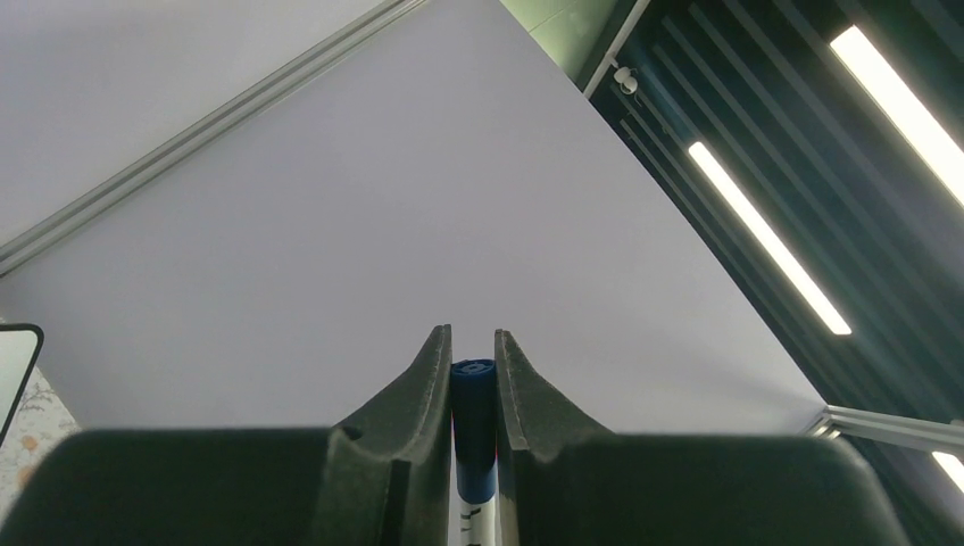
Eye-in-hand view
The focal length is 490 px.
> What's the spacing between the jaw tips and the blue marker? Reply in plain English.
The gap from the gripper tips to the blue marker is around 1.1 inches.
